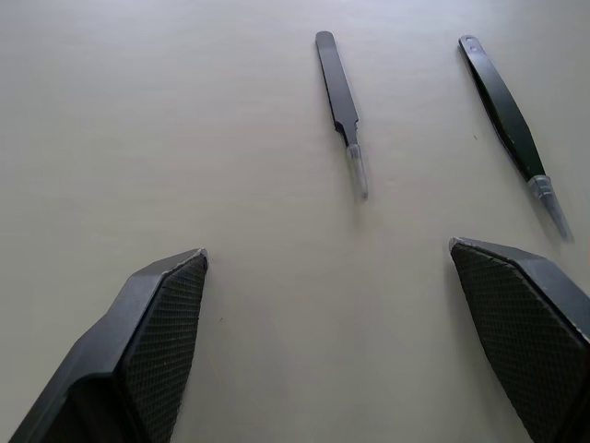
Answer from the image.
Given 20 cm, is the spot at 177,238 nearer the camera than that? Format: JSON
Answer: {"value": true}
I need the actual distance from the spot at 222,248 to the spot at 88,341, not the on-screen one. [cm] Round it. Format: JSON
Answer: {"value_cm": 5}
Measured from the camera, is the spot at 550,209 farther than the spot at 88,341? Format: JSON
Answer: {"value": true}
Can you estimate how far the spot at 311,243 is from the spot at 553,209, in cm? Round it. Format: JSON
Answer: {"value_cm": 8}
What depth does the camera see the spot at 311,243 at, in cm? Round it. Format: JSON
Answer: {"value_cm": 10}
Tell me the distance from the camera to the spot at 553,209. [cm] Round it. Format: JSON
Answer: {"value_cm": 11}
